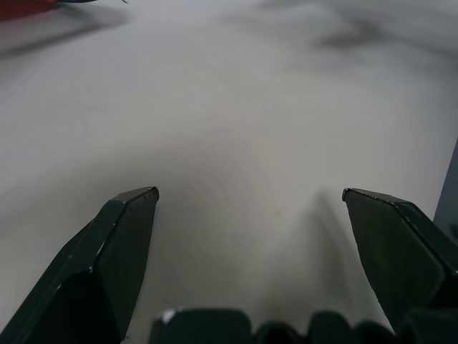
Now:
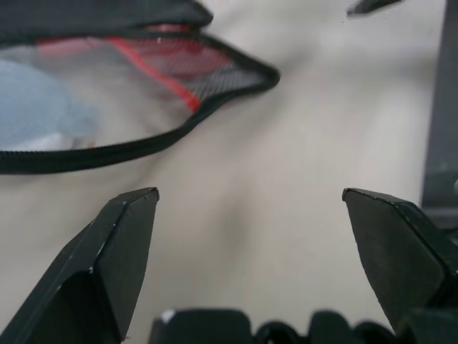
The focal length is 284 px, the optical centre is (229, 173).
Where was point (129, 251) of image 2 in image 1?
on the gripper
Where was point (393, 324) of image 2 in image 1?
on the gripper
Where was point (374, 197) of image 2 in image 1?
on the gripper
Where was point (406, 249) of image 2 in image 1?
on the gripper
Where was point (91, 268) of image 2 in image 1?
on the gripper
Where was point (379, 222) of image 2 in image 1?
on the gripper
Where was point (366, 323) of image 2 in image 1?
on the gripper
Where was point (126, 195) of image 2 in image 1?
on the gripper
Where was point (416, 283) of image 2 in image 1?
on the gripper
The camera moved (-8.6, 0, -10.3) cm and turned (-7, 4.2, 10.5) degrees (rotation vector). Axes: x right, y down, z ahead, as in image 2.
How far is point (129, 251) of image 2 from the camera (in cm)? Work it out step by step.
Match in image 1: it moves with the camera, so can't triangulate
Estimated depth ~ 7.2 cm
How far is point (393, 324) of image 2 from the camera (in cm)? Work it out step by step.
Match in image 1: it moves with the camera, so can't triangulate
Estimated depth ~ 7.2 cm
